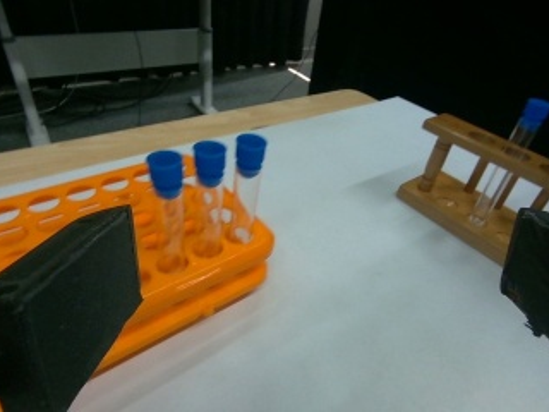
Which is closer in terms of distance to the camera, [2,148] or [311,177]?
[311,177]

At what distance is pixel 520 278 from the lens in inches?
3.05

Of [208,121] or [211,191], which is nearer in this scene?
[211,191]

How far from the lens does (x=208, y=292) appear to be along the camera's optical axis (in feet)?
0.749

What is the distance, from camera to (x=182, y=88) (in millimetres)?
2110

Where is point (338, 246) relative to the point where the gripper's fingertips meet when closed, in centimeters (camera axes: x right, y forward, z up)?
(4.1, 19.5, -2.6)

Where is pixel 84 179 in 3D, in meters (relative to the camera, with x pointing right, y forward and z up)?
(-0.133, 0.264, 0.019)

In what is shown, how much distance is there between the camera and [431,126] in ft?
1.044

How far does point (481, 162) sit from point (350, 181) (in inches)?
4.91

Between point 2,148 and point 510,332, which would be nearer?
point 510,332

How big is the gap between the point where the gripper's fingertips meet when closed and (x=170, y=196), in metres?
0.090

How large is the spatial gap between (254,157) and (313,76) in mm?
1463

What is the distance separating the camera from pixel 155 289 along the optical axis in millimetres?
197

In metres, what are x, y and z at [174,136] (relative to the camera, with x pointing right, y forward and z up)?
(-0.124, 0.465, 0.086)

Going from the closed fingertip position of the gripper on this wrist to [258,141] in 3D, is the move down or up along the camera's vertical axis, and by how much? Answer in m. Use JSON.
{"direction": "up", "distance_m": 0.042}

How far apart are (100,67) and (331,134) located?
144.9 cm

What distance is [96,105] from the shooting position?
183.7cm

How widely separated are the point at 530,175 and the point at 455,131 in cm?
6.7

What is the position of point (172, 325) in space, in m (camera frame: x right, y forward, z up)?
(-0.058, 0.215, -0.068)

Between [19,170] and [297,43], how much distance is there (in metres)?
2.451

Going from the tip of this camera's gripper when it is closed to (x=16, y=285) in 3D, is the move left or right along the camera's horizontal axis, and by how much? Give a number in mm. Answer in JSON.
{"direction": "left", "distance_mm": 51}

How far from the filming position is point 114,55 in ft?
5.171

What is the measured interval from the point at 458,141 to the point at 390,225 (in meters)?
0.092

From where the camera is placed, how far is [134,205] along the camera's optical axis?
0.825ft

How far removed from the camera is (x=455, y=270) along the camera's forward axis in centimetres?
29.8

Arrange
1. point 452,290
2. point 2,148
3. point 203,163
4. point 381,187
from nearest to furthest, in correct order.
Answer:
point 203,163 < point 452,290 < point 381,187 < point 2,148

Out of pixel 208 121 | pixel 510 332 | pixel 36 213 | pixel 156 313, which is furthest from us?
pixel 208 121
